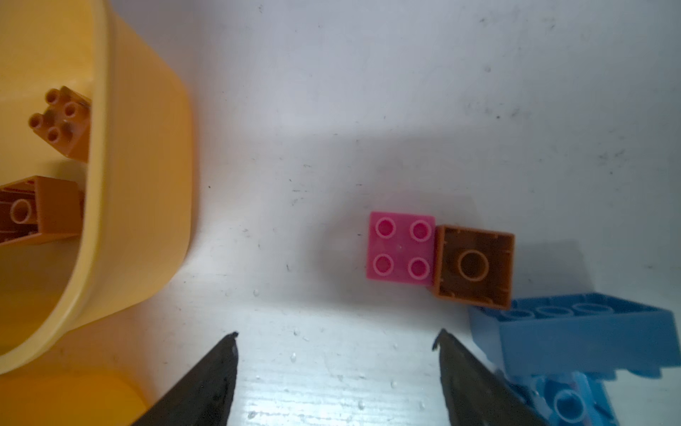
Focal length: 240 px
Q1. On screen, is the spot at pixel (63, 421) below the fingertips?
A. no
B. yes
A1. B.

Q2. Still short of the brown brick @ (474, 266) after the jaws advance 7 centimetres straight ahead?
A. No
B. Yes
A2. A.

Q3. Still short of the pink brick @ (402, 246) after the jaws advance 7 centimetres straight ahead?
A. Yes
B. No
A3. B.

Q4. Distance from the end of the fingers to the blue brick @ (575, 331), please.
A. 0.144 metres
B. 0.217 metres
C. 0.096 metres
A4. C.

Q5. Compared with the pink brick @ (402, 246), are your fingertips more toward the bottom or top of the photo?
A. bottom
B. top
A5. A.

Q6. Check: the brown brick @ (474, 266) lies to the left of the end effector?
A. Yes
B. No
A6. B.

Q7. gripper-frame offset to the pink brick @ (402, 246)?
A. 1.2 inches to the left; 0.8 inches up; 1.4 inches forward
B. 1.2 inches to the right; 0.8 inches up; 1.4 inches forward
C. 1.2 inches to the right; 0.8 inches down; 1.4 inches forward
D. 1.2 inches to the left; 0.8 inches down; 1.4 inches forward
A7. B.

